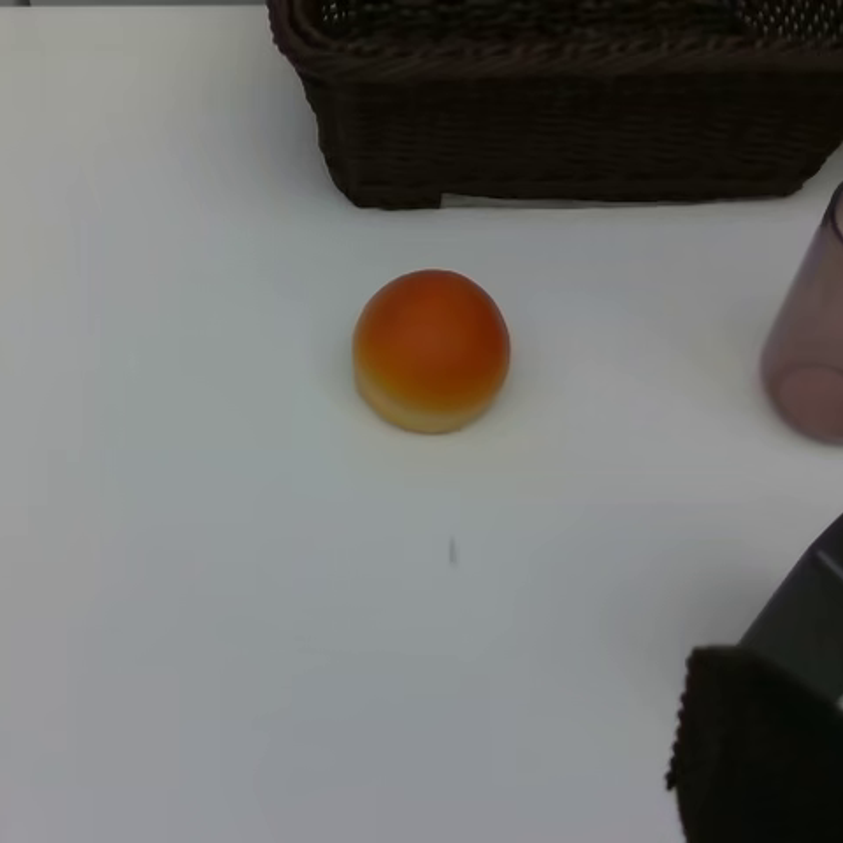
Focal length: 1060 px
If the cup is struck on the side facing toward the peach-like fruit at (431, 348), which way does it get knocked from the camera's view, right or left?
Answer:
right
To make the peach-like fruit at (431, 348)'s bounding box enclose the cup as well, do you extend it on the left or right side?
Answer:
right
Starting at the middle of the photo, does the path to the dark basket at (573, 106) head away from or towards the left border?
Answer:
away from
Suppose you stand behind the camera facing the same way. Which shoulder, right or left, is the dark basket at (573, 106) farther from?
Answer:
left
